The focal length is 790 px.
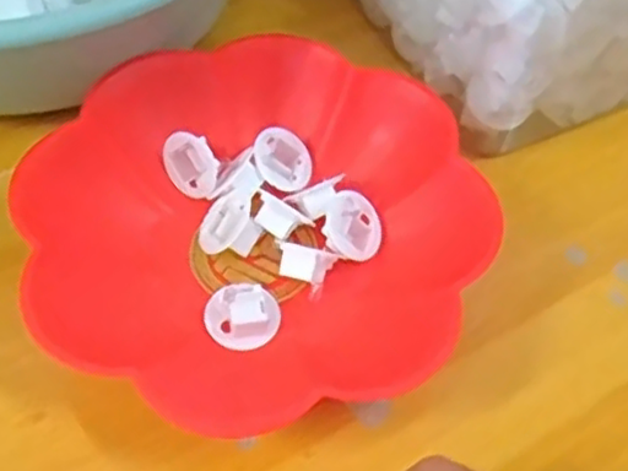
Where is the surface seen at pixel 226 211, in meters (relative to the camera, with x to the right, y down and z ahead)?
(-0.042, -0.011, 0.376)

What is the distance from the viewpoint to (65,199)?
347mm

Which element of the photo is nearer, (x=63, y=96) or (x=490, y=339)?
(x=490, y=339)

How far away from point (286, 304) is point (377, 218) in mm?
60

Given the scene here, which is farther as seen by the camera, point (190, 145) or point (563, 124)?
point (563, 124)

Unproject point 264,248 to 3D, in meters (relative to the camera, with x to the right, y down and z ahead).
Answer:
(-0.024, 0.006, 0.377)

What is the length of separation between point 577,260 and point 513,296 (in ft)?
0.132

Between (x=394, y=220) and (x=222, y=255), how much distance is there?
0.083 metres

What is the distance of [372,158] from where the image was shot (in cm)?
39.4

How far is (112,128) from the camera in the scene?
37.5 centimetres

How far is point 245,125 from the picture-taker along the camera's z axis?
0.403 metres

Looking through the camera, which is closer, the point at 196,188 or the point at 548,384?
the point at 548,384

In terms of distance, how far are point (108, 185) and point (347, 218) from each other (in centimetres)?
11.1

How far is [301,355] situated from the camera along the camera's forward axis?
1.108ft

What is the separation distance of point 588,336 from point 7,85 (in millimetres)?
314

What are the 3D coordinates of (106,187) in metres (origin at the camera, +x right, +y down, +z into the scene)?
(-0.095, -0.022, 0.362)

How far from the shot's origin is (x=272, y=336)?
350 mm

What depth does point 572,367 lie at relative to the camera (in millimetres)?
354

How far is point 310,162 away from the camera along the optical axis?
1.314 ft

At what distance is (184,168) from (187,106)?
31 millimetres

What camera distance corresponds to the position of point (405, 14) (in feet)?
1.375
